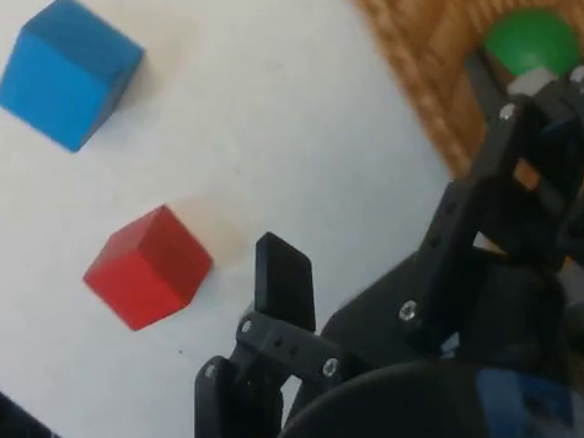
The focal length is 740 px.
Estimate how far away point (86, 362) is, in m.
0.578
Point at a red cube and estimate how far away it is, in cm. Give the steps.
Position in the image: (151, 268)
Edge pixels: (111, 308), (187, 231)
Size in pixels = sqrt((187 - 111)^2 + (308 - 231)^2) = 108 px
True size: about 6.6 cm
Depth = focal length * true size / size in pixels = 740 * 6.6 / 108 = 45.2 cm
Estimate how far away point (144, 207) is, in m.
0.471
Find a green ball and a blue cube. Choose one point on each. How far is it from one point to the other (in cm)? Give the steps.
Green ball: at (528, 38), depth: about 30.7 cm
Blue cube: at (71, 65), depth: about 36.4 cm
Difference across the image: about 20.2 cm
Depth difference = 36.4 - 30.7 = 5.7 cm
Distance = sqrt(difference across the image^2 + depth difference^2) = sqrt(20.2^2 + 5.7^2) = 21.0 cm
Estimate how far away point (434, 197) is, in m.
0.421
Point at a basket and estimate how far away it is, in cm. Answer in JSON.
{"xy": [429, 7], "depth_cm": 31.9}
